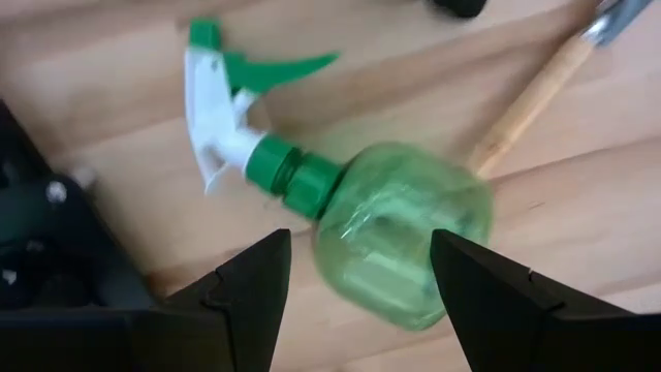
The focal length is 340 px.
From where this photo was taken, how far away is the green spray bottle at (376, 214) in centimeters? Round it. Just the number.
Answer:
15
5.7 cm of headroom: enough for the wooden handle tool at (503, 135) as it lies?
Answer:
yes
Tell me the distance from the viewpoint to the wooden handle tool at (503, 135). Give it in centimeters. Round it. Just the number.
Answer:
19
